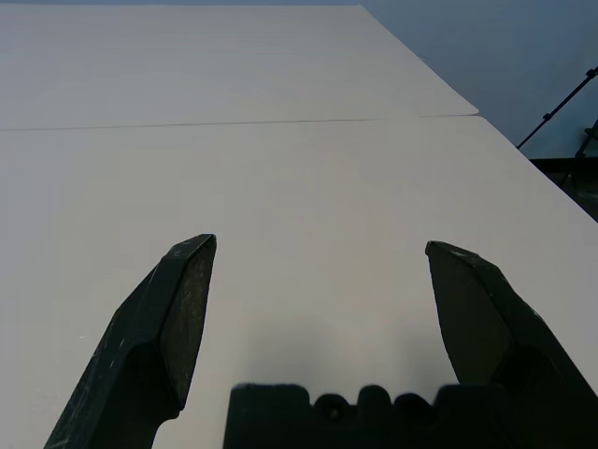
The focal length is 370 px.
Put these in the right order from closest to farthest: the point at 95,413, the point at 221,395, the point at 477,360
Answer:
the point at 95,413 → the point at 477,360 → the point at 221,395

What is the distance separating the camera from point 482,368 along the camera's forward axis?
8.8 cm

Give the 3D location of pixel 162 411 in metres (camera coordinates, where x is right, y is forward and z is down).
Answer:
(-0.027, 0.076, 0.039)

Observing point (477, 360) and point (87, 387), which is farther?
point (477, 360)

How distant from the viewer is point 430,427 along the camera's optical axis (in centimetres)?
6.2

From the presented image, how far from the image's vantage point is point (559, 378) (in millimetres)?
71

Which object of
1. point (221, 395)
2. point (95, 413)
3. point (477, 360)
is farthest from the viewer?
point (221, 395)

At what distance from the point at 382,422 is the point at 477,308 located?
1.82 inches

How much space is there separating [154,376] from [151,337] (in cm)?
1.0

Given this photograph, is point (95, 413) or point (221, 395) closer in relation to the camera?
point (95, 413)

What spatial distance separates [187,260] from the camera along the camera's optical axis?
0.09 m

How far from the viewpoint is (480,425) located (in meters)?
0.06

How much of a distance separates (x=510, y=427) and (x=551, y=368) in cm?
2.1

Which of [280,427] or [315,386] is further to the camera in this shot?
[315,386]

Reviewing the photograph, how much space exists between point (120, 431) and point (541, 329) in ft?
0.28

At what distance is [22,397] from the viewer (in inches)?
6.94

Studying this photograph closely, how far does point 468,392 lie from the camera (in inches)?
2.56

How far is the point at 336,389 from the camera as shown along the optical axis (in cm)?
17.6

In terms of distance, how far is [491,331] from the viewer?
85 millimetres

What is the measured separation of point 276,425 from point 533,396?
0.183 ft

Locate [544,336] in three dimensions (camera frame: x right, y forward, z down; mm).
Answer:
(54, 78, 24)

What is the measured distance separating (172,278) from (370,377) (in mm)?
131

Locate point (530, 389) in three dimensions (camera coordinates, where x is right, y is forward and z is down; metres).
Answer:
(0.050, 0.078, 0.035)
